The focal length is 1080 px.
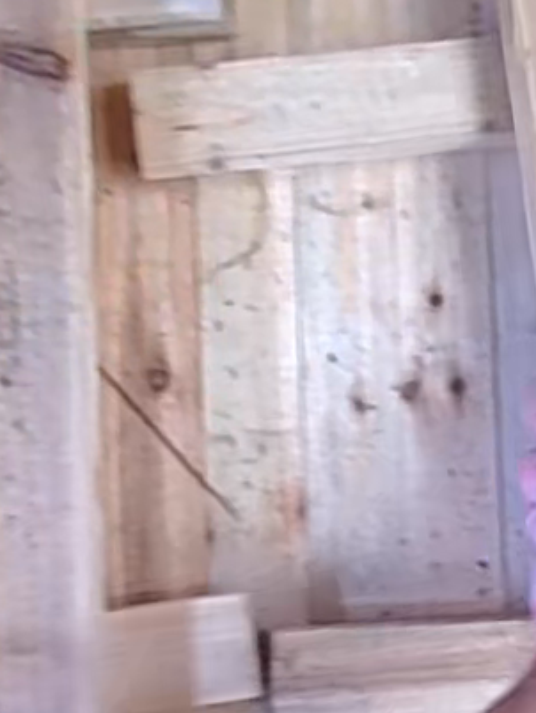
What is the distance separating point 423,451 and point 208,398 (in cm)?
11.8

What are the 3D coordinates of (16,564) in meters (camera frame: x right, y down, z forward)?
(-0.114, 0.095, 0.497)

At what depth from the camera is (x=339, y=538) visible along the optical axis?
1.851ft

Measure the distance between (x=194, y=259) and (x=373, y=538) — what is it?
0.176 metres

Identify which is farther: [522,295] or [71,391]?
[522,295]

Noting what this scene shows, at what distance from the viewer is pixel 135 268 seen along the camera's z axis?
22.76 inches

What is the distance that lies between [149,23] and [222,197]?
92mm

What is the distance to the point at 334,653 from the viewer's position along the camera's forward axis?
0.529 meters

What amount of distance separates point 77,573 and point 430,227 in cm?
25.7

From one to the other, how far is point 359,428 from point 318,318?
63mm

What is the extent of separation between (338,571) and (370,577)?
0.69 inches

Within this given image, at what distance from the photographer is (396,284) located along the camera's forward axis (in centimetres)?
58.0

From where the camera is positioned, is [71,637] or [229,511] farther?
[229,511]

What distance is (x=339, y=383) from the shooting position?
0.575 m

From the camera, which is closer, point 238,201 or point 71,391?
point 71,391

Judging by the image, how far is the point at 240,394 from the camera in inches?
22.57

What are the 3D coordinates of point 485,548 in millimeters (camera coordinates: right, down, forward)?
(117, 103, 565)

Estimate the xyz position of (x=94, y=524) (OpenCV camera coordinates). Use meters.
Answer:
(-0.081, 0.079, 0.508)

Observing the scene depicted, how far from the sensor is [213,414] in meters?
0.573

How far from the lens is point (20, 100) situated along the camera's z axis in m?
0.519

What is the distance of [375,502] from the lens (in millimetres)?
567
